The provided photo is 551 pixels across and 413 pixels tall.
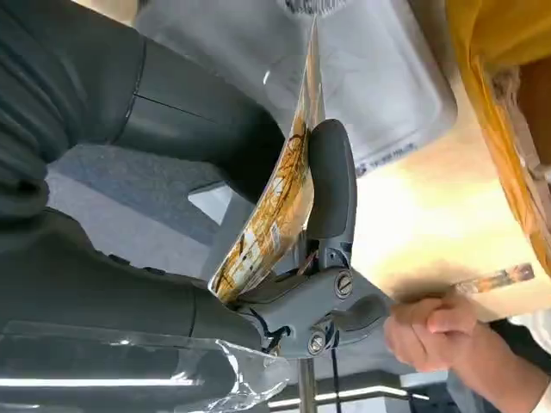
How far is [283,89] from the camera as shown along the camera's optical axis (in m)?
0.16

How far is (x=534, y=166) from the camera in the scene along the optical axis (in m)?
0.11

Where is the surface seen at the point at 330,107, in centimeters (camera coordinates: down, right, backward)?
(-4.4, 2.5, -16.7)

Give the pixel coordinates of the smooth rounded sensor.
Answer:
(362, 77)

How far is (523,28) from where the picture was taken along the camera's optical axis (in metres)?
0.10

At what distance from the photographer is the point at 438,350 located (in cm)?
38.8

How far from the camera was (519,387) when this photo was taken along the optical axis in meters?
0.43

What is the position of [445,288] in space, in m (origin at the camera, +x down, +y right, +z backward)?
(0.093, 0.193, -0.407)

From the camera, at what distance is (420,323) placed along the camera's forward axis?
15.51 inches

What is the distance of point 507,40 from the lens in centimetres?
10.6

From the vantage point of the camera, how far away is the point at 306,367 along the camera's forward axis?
141.7cm
